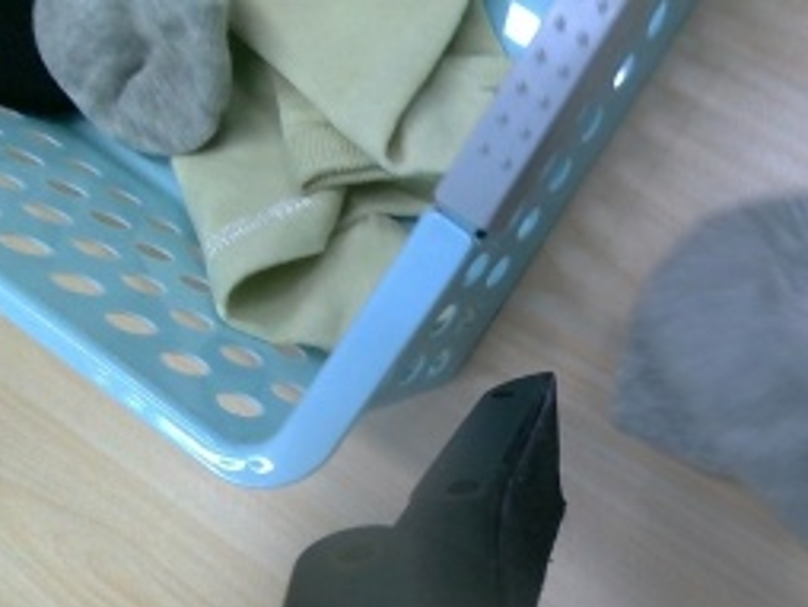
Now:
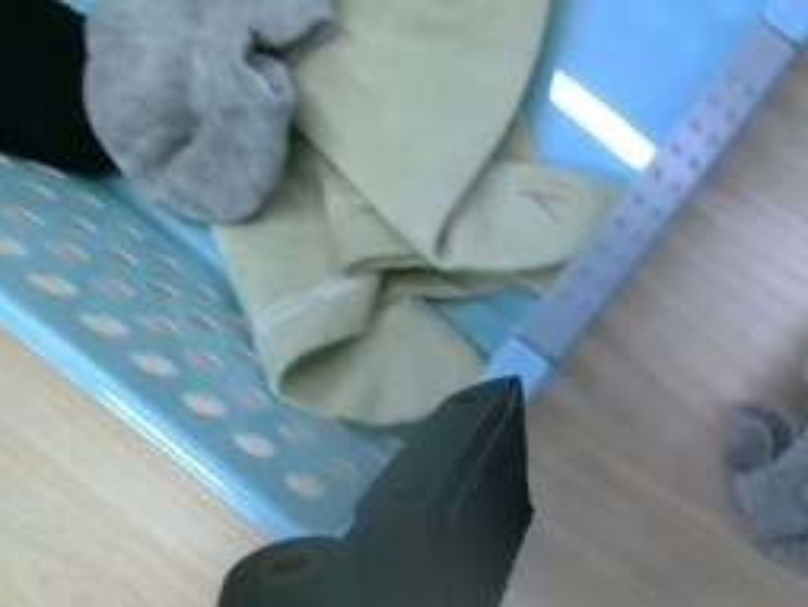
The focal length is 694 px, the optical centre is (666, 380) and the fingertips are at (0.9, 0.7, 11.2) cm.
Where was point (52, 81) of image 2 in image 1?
[10, 23]
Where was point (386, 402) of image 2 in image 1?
[347, 325]
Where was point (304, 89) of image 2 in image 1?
out of view
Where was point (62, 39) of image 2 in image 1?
out of view
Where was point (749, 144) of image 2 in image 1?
[735, 12]
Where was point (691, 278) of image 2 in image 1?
[682, 172]
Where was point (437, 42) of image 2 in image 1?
out of view
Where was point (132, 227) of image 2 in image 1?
[91, 164]
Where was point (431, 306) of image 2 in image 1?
[398, 224]
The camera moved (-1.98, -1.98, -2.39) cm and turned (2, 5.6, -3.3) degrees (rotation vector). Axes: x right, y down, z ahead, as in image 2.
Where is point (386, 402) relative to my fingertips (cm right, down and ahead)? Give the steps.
Match in image 1: (347, 325)
Lens distortion: small
Corrected for the turn = (347, 325) rotated by (-2, -5.6, 3.3) degrees = (265, 326)
Shift in x = 265 - 386 = -121 px
Pixels from centre = 265 - 666 = -401 px
Depth = (focal length * move right - pixels from centre * move ahead) / shift = (694 * (-1.98) - (-401) * (-2.39)) / (-121) = (-1374.12 - 958.39) / (-121) = -2332.51 / (-121) = 19.3 cm
Right of the camera = (x - centre x) * depth / focal length = (386 - 666) * 19.3 / 694 = -7.8 cm
Down from the camera = (y - centre y) * depth / focal length = (402 - 380) * 19.3 / 694 = 0.6 cm
Offset = (right, down, depth) - fingertips = (-7.8, 0.6, 19.3) - (0.9, 0.7, 11.2) = (-8.7, -0.1, 8.1) cm
Between the fingers? no
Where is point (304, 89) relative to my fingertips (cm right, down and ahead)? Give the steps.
Match in image 1: out of view, so can't triangulate
Depth: about 21.0 cm
Right of the camera: about -11.1 cm
Down from the camera: about -8.9 cm
Offset = (right, down, depth) - fingertips = (-11.1, -8.9, 21.0) - (0.9, 0.7, 11.2) = (-12.0, -9.6, 9.8) cm
Between the fingers? no
